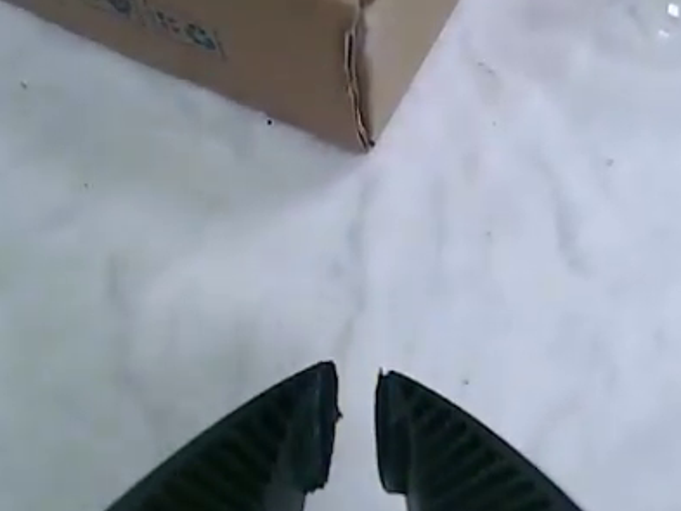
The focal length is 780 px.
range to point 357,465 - 6.7 in
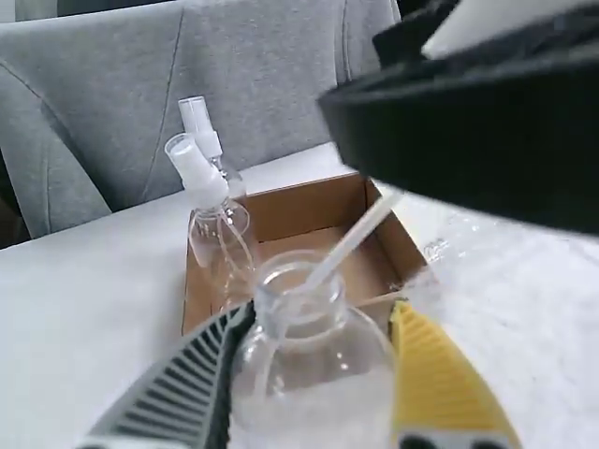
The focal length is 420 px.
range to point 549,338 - 10.3 in
